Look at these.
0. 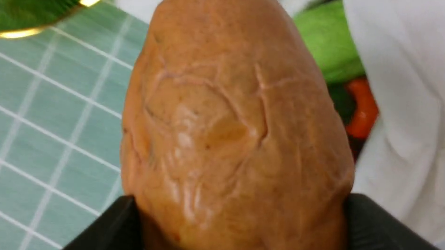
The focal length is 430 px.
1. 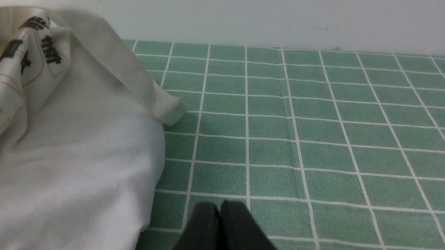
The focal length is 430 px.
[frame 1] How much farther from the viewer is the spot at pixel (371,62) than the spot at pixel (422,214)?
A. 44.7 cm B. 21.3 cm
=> B
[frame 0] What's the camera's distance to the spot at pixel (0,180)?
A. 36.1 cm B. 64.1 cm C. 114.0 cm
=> A
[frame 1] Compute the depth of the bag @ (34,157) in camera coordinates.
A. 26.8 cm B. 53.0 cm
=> A
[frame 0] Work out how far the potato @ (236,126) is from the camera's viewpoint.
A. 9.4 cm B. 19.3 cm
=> A
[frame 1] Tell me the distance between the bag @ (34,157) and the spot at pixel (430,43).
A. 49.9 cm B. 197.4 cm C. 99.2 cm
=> A
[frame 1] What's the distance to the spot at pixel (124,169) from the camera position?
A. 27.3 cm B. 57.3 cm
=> A
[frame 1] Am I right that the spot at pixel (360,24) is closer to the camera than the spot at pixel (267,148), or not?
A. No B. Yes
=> A
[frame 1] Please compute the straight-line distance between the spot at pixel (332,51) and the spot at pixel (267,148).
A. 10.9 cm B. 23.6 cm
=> B
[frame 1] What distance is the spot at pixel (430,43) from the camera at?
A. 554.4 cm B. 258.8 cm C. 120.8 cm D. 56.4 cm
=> D
